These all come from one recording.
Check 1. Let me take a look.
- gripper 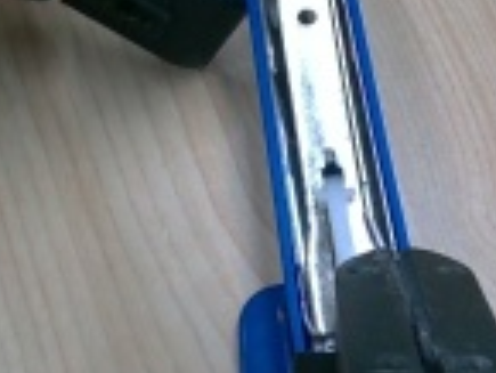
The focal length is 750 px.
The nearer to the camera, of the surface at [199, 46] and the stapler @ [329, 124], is the stapler @ [329, 124].
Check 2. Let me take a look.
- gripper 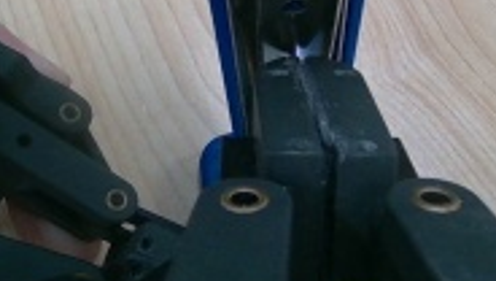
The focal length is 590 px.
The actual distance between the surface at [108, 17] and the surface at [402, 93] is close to 11 centimeters.
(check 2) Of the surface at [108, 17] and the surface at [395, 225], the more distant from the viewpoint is the surface at [108, 17].
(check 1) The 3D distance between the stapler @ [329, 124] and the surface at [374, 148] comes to 1 centimeter.
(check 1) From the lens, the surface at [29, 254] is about 19 centimeters away.
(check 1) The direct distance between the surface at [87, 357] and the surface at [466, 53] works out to 13 centimeters.
